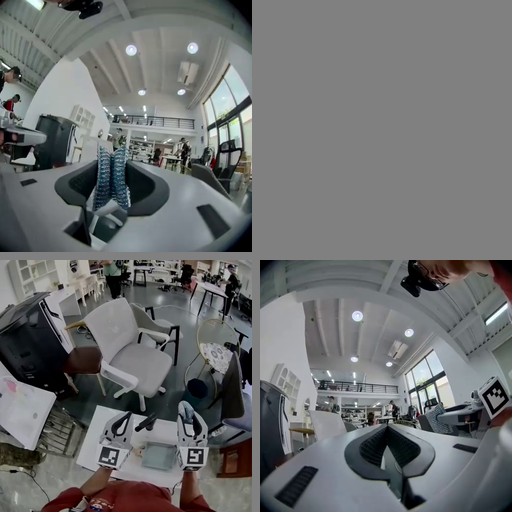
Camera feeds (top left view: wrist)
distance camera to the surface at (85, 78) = 2.3 m
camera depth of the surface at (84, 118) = 2.4 m
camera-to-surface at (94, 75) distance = 4.6 m
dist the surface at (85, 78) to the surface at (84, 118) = 1.6 m
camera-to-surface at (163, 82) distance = 4.6 m
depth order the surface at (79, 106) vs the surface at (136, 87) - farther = The surface at (136, 87)
